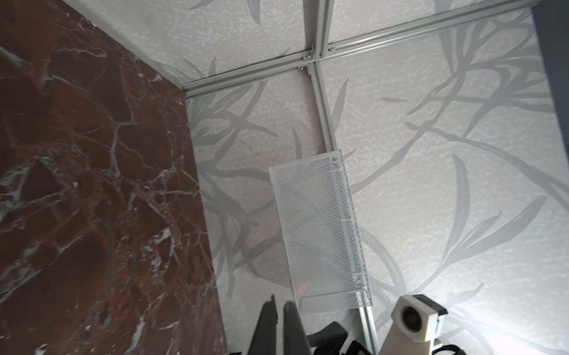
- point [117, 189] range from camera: 0.355 m
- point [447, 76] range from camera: 0.657 m
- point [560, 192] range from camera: 0.621 m
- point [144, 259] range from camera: 0.381 m
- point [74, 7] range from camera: 0.346 m
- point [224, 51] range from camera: 0.593 m
